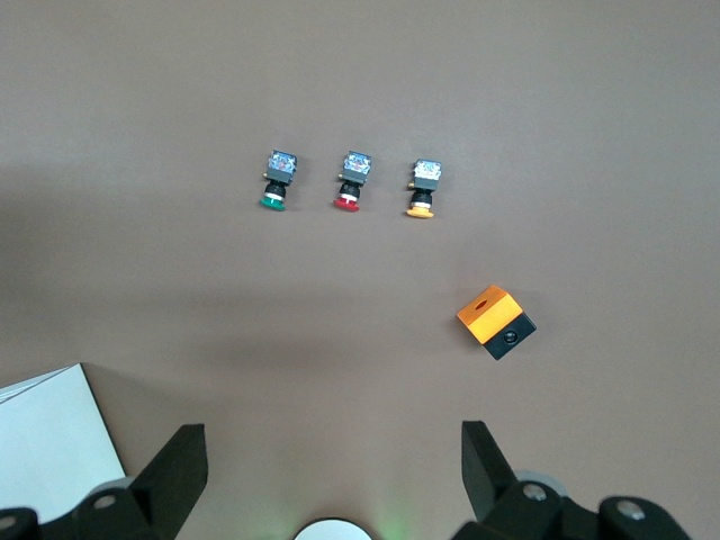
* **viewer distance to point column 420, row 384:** 0.678 m
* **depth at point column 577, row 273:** 0.653 m
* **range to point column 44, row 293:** 0.659 m
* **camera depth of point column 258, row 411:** 0.685 m
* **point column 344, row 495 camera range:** 0.706 m
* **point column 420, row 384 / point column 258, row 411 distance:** 0.258 m
